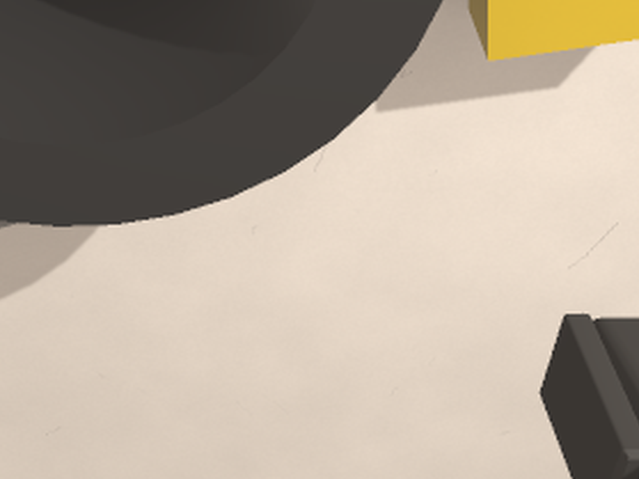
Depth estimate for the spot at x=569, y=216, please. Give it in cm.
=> 27.2 centimeters, roughly.
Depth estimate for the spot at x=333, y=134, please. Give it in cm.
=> 19.0 centimeters, roughly.
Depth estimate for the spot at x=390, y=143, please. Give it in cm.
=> 25.4 centimeters, roughly.
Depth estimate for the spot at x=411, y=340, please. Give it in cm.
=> 29.3 centimeters, roughly.
